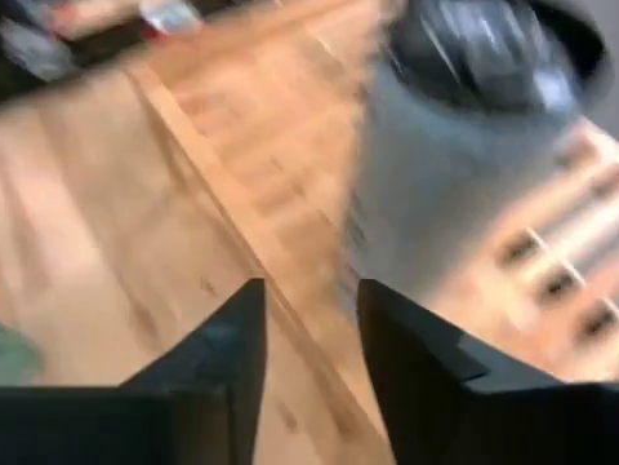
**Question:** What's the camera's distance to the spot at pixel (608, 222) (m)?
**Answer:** 0.272

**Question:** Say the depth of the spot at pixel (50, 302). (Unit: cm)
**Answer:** 39.8

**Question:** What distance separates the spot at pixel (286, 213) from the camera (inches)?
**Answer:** 10.4

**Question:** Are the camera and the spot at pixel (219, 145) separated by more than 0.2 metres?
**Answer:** Yes

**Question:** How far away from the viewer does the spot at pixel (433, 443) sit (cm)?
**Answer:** 6.5

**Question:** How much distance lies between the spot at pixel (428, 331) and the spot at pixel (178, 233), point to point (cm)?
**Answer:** 40.1

